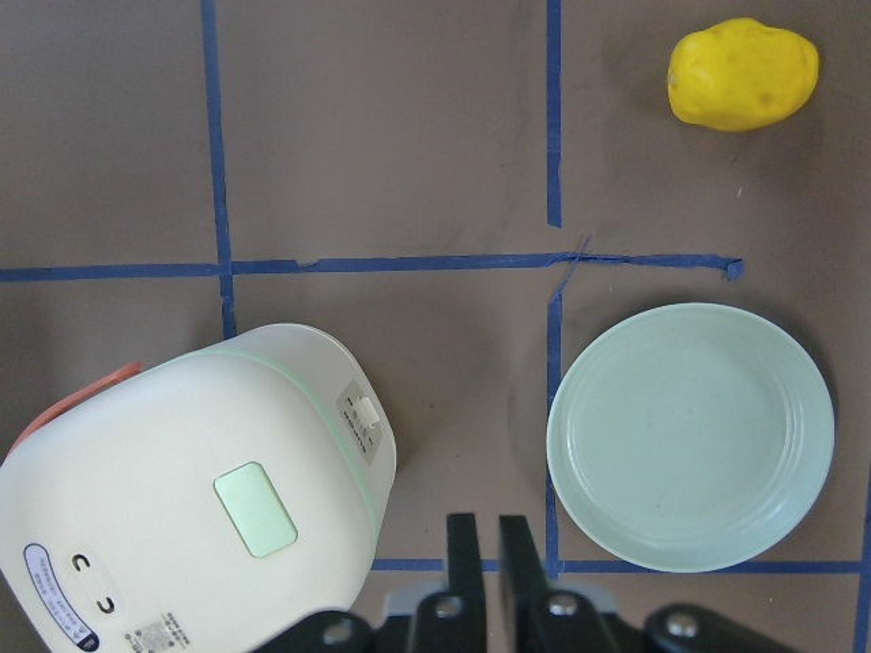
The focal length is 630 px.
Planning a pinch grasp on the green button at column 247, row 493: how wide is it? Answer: 2.6 cm
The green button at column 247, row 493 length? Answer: 4.5 cm
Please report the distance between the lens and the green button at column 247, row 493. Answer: 30.4 cm
